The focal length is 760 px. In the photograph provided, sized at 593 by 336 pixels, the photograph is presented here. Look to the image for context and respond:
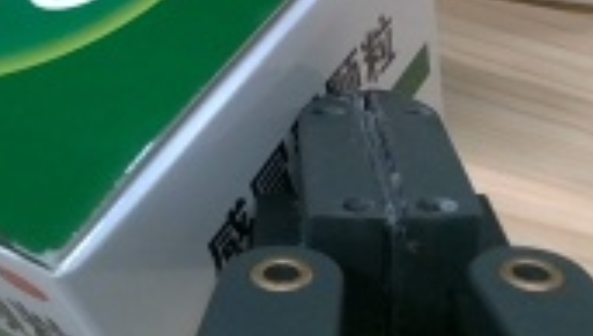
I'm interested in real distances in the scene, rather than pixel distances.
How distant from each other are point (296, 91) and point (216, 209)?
0.060ft

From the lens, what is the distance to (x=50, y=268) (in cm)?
7.1

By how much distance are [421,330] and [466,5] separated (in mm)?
144

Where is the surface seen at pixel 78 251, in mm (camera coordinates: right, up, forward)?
(-21, -8, 72)

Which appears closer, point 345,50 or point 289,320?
point 289,320

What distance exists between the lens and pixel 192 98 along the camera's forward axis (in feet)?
0.266

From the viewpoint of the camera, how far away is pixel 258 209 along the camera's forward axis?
0.094 m

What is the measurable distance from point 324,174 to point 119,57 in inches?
1.10

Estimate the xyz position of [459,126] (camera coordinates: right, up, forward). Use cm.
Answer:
(3.7, 1.0, 17.3)

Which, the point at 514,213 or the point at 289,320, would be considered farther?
the point at 514,213

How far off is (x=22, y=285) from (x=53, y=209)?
1.1cm

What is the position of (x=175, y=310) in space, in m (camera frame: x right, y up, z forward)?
(-0.014, -0.016, 0.088)

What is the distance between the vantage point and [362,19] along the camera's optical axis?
104mm

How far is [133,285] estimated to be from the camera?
0.080 meters

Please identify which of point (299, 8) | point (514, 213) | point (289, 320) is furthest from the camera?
point (514, 213)

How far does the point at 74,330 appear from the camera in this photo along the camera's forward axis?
0.080 metres

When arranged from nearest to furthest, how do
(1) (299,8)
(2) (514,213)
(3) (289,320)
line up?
(3) (289,320) < (1) (299,8) < (2) (514,213)

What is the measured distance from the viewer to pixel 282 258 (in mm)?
73

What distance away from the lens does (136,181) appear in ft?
0.252

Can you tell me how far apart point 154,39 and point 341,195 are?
0.098ft

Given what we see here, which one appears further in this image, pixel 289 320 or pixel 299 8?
pixel 299 8

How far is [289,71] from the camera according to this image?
9.1 cm
